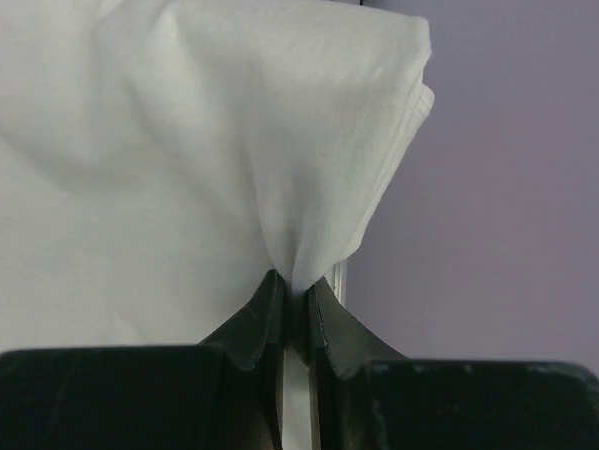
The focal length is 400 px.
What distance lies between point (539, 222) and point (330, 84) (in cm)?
23.5

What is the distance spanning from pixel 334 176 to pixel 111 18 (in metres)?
0.103

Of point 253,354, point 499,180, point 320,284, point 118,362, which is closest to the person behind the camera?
point 118,362

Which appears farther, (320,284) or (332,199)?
(332,199)

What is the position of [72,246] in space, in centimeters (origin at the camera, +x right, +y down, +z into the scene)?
(-10.5, 1.0, 18.0)

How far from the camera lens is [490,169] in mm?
324

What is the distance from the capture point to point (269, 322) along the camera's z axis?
0.091 m

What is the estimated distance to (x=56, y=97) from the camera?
0.157m

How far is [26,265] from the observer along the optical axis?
17.6cm

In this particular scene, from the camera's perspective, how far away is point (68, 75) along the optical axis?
15.6 centimetres

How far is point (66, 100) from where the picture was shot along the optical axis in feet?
0.517

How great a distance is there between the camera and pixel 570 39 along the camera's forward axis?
273 mm

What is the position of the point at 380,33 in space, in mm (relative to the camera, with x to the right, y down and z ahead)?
(28, -67, 138)

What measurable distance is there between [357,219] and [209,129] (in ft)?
0.210

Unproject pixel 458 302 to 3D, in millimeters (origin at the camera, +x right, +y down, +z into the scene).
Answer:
(143, 69, 352)

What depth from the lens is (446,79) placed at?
1.157 feet

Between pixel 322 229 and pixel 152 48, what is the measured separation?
88 mm

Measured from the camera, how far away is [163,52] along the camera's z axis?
13.9 cm

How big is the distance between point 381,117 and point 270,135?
40 mm

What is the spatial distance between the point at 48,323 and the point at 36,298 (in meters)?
0.013

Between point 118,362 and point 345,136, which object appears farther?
point 345,136

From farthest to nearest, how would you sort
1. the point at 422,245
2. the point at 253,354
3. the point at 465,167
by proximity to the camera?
the point at 422,245, the point at 465,167, the point at 253,354

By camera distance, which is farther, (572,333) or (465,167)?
(465,167)
